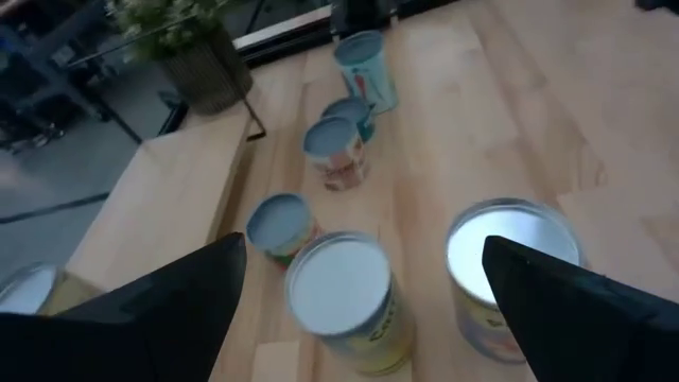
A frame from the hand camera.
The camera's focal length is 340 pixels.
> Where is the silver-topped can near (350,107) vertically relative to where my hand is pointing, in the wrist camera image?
Up 1.1 cm
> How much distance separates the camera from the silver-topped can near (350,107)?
43.1 cm
